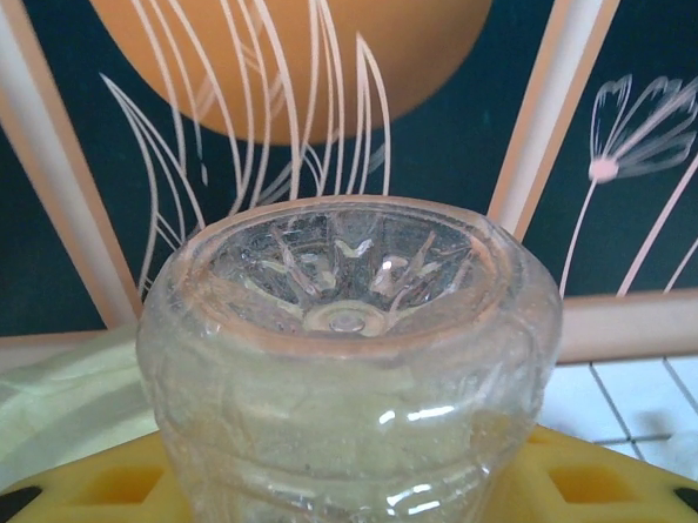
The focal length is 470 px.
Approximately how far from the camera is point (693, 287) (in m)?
0.52

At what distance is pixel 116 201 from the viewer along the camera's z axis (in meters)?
0.34

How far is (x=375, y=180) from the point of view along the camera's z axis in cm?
36.2

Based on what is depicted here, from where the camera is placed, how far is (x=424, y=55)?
299 millimetres

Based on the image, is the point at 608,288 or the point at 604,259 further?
the point at 608,288

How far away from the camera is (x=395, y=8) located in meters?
0.28

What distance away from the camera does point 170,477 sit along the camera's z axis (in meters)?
0.07

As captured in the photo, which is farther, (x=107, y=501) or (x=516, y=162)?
(x=516, y=162)

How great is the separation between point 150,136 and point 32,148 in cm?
7.8

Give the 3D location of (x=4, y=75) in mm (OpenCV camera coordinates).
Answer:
(-205, -110, 274)

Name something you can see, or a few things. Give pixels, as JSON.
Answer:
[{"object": "clear bottle", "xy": [348, 349]}]

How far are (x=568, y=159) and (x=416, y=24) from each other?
0.17 m

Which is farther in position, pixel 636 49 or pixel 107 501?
pixel 636 49

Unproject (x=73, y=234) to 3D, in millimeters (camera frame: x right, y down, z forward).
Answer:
(-216, -21, 360)

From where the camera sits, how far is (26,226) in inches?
13.76

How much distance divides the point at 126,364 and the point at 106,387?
0.053ft

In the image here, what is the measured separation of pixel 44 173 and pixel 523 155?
352 mm

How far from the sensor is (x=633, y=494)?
62mm
